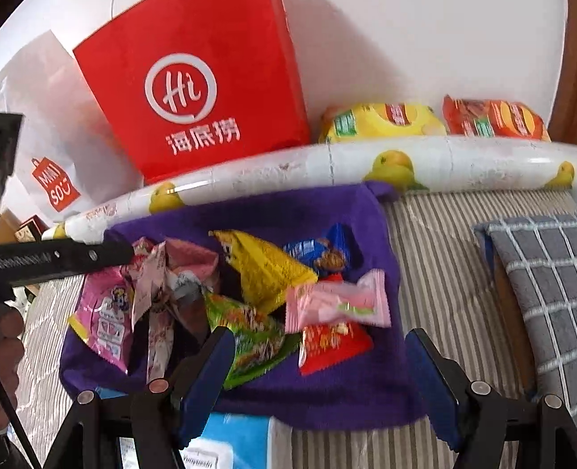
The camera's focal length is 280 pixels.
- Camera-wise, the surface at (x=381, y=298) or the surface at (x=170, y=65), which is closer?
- The surface at (x=381, y=298).
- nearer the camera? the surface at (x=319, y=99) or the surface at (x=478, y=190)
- The surface at (x=478, y=190).
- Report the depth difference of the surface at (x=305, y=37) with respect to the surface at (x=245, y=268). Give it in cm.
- 9.0 centimetres.
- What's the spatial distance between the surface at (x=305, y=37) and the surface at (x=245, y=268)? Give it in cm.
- 30.7 centimetres.
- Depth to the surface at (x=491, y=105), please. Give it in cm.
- 28.0 centimetres.
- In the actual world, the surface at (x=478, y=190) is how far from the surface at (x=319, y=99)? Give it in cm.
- 25.2 centimetres.
